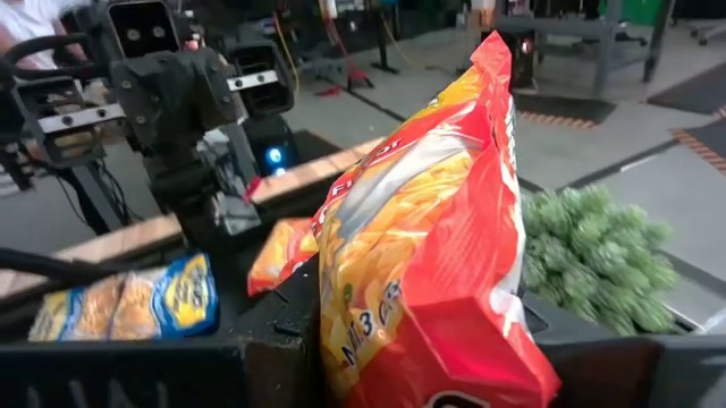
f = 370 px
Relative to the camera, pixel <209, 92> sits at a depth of 10.5 in.
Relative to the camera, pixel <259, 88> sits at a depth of 12.6 in.
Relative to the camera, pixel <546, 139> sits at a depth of 94.3 in.
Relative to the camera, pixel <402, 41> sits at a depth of 197.6 in.
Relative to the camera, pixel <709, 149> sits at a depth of 78.4 in.
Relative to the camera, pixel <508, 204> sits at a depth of 2.8 in.
